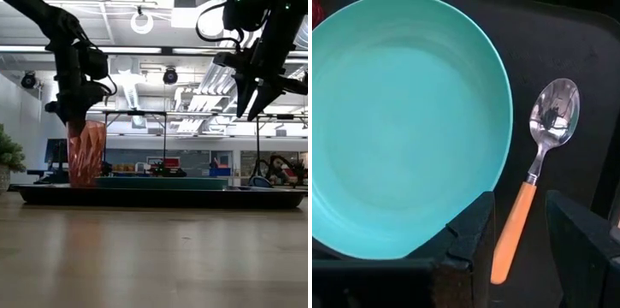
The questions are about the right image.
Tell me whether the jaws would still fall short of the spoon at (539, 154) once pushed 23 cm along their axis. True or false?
False.
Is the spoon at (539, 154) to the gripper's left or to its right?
My answer: right.
